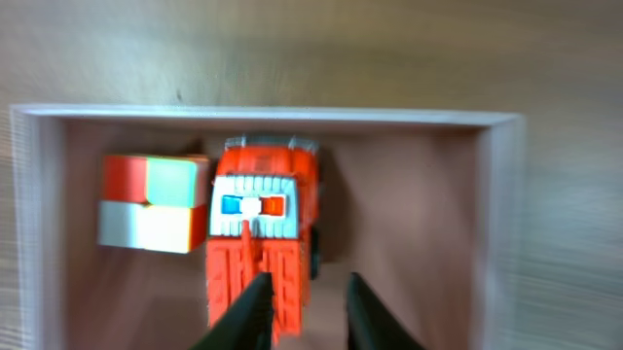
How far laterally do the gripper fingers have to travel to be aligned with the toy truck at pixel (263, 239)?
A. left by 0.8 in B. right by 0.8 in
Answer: A
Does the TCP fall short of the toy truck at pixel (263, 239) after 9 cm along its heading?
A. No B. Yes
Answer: A
